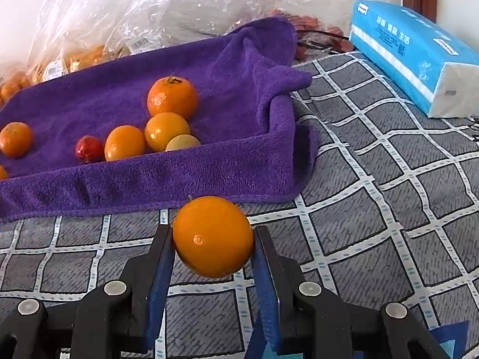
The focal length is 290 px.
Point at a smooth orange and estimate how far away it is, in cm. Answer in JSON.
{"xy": [213, 237], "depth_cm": 10.2}
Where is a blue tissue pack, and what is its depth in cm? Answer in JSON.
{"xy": [436, 69], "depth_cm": 16.6}
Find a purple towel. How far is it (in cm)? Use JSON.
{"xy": [253, 154], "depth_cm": 16.3}
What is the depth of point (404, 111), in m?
0.20
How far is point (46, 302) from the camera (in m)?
0.14
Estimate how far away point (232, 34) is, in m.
0.33
